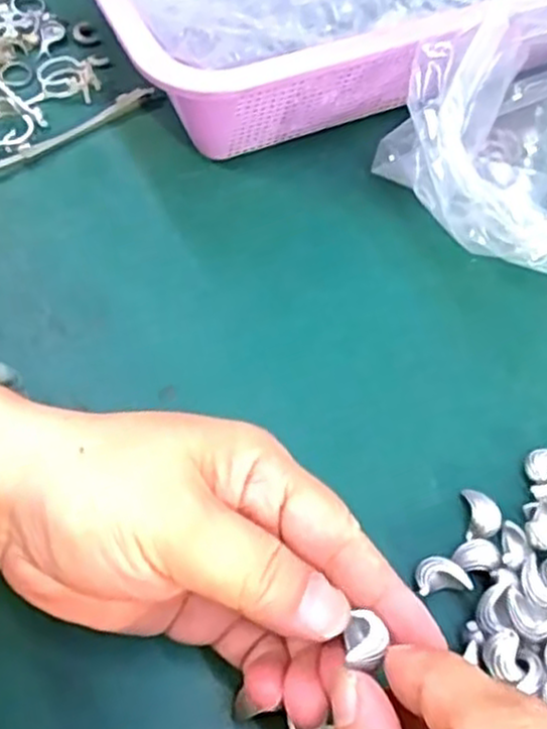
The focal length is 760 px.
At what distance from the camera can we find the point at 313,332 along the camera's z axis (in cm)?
34.2

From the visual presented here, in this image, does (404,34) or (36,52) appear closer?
(404,34)

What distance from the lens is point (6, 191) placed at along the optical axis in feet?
1.207

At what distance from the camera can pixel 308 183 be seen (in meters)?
0.384

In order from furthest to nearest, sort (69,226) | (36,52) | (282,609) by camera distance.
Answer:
1. (36,52)
2. (69,226)
3. (282,609)

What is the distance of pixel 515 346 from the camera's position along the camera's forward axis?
34.8 centimetres

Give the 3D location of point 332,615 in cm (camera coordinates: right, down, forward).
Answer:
(1.6, 6.7, 21.1)

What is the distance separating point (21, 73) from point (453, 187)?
25.2 centimetres

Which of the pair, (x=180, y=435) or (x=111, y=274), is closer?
(x=180, y=435)

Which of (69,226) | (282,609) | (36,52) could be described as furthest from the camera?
(36,52)

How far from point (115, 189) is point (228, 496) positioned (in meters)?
0.207

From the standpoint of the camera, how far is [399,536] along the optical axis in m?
0.298

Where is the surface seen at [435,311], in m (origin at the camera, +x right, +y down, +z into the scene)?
(0.076, -0.026, 0.354)

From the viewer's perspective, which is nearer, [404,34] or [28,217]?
[404,34]

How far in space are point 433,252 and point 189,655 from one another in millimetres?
210

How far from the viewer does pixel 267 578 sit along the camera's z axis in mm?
208

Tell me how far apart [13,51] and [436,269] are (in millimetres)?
265

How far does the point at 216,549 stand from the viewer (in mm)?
205

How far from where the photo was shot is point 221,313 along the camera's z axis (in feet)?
1.125

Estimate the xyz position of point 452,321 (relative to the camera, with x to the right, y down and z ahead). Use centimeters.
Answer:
(8.3, -2.1, 35.2)

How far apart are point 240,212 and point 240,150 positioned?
0.115ft

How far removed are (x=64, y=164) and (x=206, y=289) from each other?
10.6 centimetres

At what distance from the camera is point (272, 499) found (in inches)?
8.82
